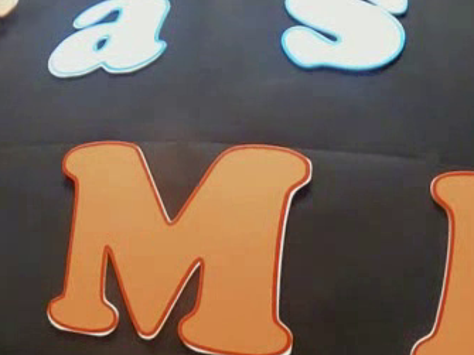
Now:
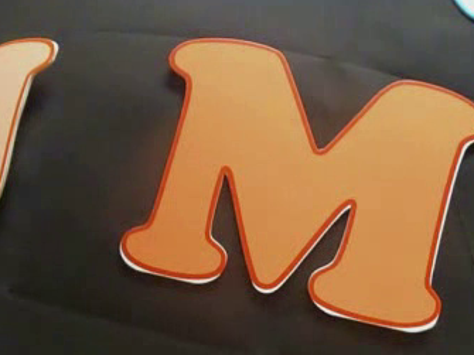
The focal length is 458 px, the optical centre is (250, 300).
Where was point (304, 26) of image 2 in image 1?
[160, 115]
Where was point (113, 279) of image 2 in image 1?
[49, 337]
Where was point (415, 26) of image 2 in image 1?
[251, 89]
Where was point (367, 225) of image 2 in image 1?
[214, 277]
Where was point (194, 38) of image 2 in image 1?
[78, 145]
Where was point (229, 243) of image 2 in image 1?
[117, 303]
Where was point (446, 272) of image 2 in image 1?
[292, 307]
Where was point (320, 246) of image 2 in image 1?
[182, 298]
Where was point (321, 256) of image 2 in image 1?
[184, 306]
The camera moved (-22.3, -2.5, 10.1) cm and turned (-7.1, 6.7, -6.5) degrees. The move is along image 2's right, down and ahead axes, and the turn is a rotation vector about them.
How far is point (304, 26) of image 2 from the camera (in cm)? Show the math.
Match in image 1: (160, 115)
Lens distortion: too large to triangulate
Estimated depth ≈ 44.4 cm
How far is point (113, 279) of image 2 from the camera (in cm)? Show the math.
Match in image 1: (49, 337)
Lens distortion: too large to triangulate
Estimated depth ≈ 50.2 cm
